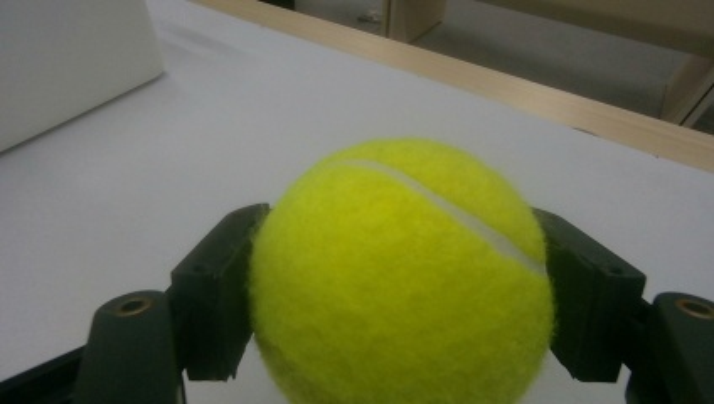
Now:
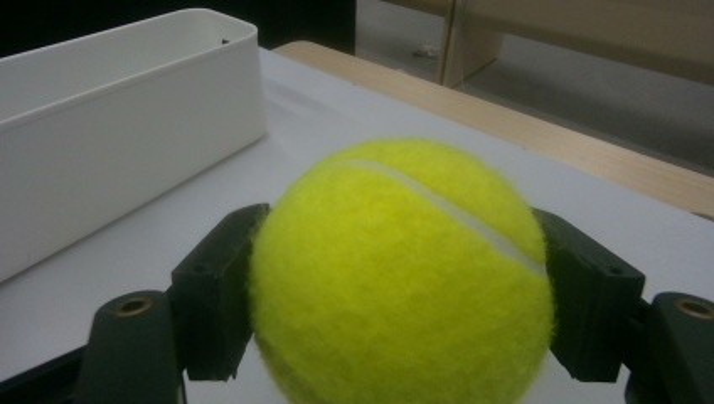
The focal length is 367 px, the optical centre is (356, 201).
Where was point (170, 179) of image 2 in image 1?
[53, 116]
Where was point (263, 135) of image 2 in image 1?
[160, 74]
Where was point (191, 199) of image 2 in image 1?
[78, 136]
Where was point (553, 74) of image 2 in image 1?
[494, 36]
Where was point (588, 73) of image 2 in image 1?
[527, 34]
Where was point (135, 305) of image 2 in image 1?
on the gripper
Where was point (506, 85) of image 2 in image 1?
[450, 47]
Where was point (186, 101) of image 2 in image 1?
[55, 29]
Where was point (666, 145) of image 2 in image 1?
[595, 100]
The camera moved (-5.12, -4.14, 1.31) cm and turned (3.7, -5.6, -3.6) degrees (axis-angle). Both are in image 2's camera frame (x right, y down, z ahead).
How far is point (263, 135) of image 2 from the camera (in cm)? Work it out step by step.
Same point in image 1: (160, 74)
Lens distortion: small
With the camera's turn undone = (160, 74) rotated by (-3.7, 5.6, 3.6) degrees = (214, 95)
Shift in x = 214 - 263 = -49 px
Pixels from centre = 214 - 356 = -142 px
Depth = (focal length * move right - pixels from centre * move ahead) / shift = (367 * (-5.12) - (-142) * 1.31) / (-49) = (-1879.04 - (-186.02)) / (-49) = -1693.02 / (-49) = 34.6 cm
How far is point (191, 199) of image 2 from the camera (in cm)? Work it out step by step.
Same point in image 1: (78, 136)
Lens distortion: small
With the camera's turn undone = (78, 136) rotated by (-3.7, 5.6, 3.6) degrees = (137, 149)
Shift in x = 137 - 191 = -54 px
Pixels from centre = 137 - 356 = -219 px
Depth = (focal length * move right - pixels from centre * move ahead) / shift = (367 * (-5.12) - (-219) * 1.31) / (-54) = (-1879.04 - (-286.89)) / (-54) = -1592.15 / (-54) = 29.5 cm
